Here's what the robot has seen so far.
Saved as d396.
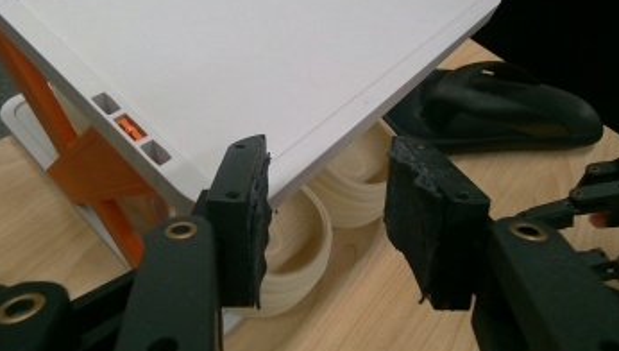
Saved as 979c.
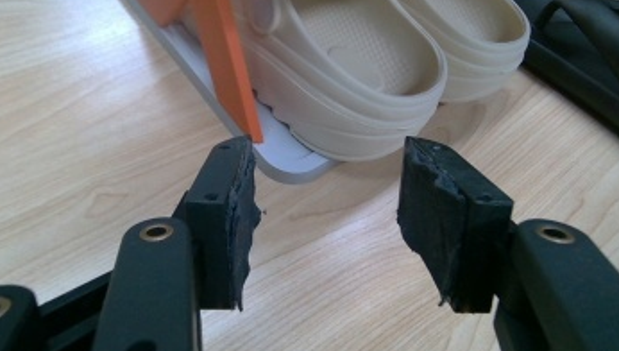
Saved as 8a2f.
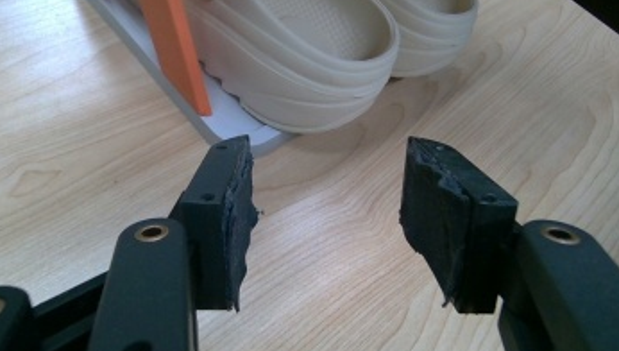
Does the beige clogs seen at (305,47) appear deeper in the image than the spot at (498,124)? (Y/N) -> N
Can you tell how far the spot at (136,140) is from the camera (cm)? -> 19.6
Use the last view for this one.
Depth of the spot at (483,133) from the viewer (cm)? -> 29.2
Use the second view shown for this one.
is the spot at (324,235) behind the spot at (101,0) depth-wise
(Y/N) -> N
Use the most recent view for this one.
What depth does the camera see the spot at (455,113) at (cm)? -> 29.3
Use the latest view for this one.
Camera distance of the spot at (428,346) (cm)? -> 19.0
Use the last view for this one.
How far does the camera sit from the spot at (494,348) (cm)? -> 20.1
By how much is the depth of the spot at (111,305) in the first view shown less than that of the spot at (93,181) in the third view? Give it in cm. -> 10.9
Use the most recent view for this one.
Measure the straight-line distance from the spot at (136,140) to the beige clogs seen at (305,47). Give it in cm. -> 9.8
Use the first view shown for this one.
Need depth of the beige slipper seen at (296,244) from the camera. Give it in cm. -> 25.1
